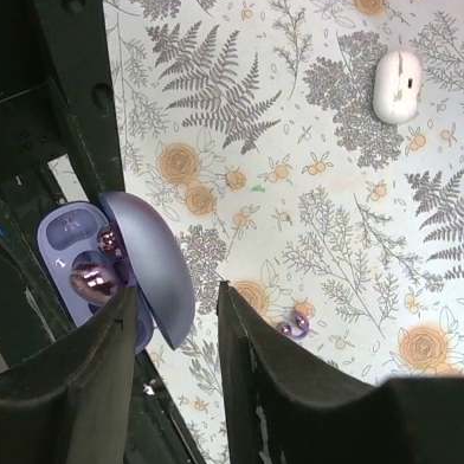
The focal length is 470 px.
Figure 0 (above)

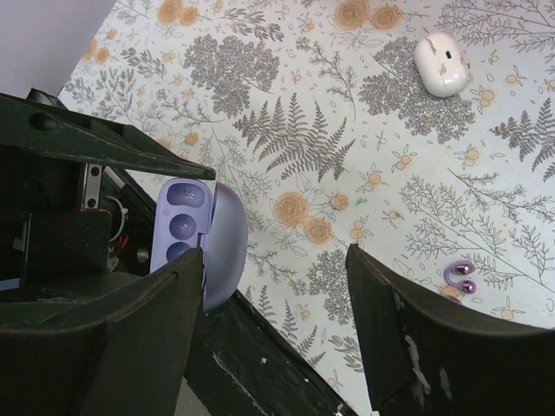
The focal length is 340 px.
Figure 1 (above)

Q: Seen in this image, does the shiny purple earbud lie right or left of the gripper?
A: Right.
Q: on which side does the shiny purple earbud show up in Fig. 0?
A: Left.
